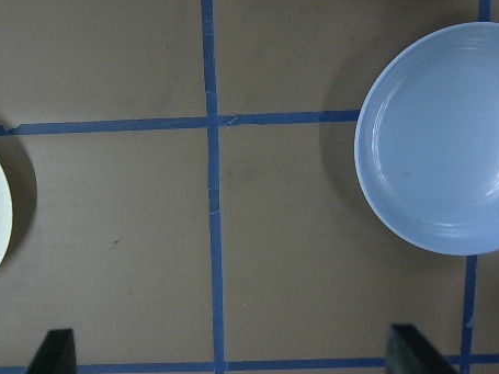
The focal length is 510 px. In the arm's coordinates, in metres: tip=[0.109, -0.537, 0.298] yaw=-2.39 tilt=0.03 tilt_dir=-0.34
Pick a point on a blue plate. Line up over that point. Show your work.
Blue plate: at (446, 157)
Spot straight below the gripper: (209, 189)
Error right in the picture: about 0.214 m
Error up in the picture: about 0.026 m
Picture right, in the arm's axes = (cos(yaw), sin(yaw)) = (cos(-2.39), sin(-2.39)) = (-0.731, -0.683)
Picture up, in the arm's axes = (-sin(yaw), cos(yaw)) = (0.683, -0.731)
Move = error right * picture right + error up * picture up = 0.214 * (-0.731, -0.683) + 0.026 * (0.683, -0.731) = (-0.139, -0.165) m
New position = tip + move = (0.109, -0.537) + (-0.139, -0.165) = (-0.030, -0.702) m
Length of the move = sqrt((-0.139)^2 + (-0.165)^2) = 0.216 m
Lined up before the move (within 0.02 m)? 0.216 >= 0.02, so no
